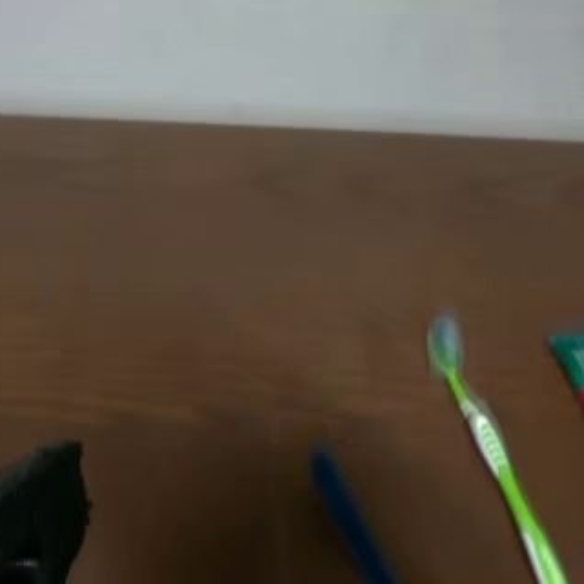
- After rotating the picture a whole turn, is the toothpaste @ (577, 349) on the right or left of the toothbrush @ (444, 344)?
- right
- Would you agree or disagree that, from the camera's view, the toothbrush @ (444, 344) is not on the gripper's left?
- agree
